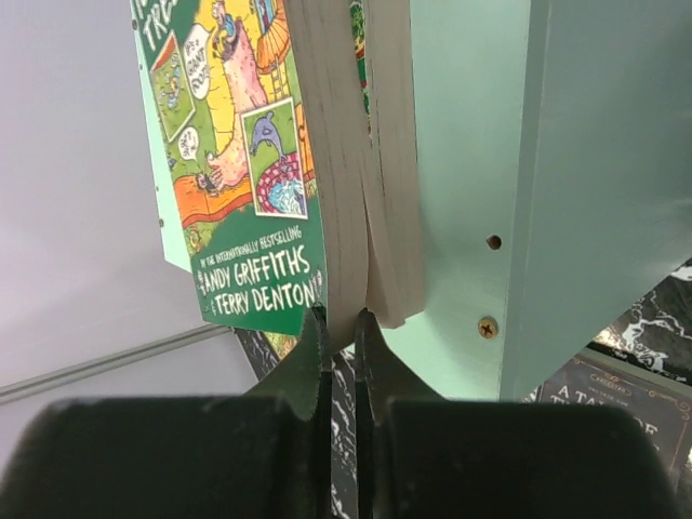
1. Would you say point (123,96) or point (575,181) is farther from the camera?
Point (123,96).
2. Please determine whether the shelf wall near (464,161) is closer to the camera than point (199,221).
Yes.
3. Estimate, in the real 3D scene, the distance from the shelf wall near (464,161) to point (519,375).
Approx. 8.5 cm.
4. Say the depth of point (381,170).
Approx. 14.5 cm.
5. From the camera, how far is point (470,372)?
Approx. 16.1 cm.
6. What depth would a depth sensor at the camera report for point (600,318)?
Approx. 22.9 cm.
